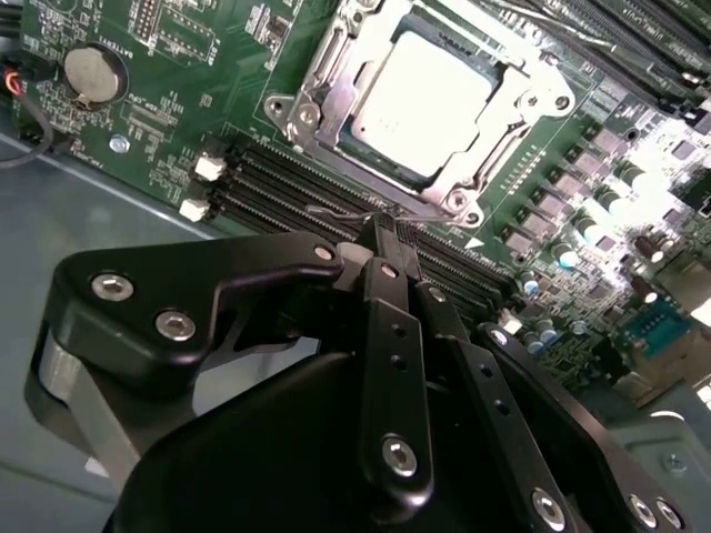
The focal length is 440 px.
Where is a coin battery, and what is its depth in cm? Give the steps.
Location: (96, 69)
Endpoints: (64, 83), (124, 65)
Apparent size = sqrt((124 - 64)^2 + (83 - 65)^2) = 63 px
Actual size: about 2.4 cm
Distance = focal length * actual size / apparent size = 440 * 2.4 / 63 = 16.8 cm
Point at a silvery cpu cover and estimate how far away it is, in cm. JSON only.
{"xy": [522, 86], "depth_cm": 15.8}
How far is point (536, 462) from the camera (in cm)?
7.5
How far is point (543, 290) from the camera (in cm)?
20.8
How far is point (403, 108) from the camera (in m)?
0.163
